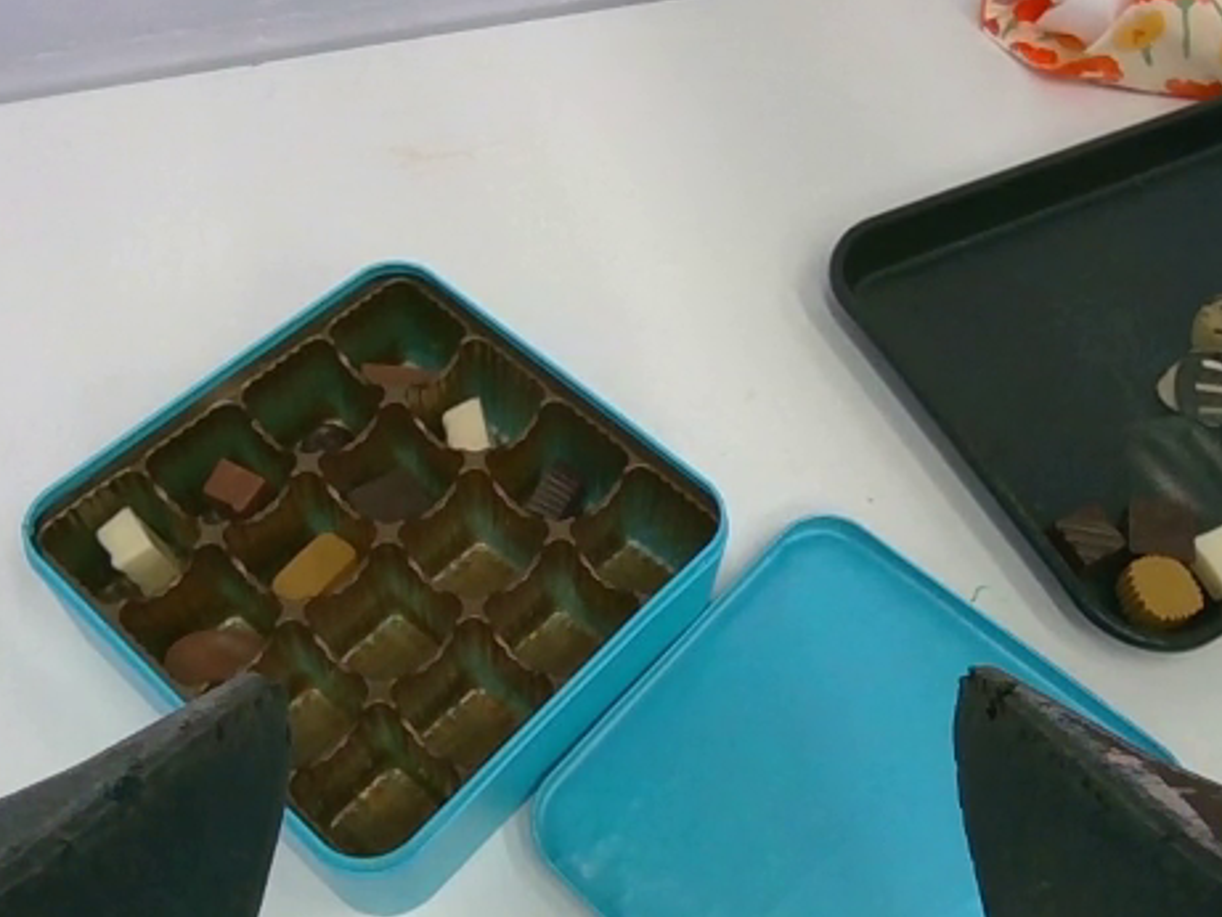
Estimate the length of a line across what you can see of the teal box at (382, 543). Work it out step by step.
Real size ≈ 18.9 cm
Endpoints: (215, 371), (573, 740)
Apparent size = √((573 - 215)² + (740 - 371)²) = 514 px
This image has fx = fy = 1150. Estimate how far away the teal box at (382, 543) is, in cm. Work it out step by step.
Depth = focal length · real size / apparent size = 1150 · 18.9 / 514 = 42.3 cm
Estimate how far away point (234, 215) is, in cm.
53.6
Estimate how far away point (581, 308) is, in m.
0.522
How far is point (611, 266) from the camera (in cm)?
53.7
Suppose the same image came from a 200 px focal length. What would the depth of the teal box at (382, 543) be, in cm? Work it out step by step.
Depth = focal length · real size / apparent size = 200 · 18.9 / 514 = 7.4 cm
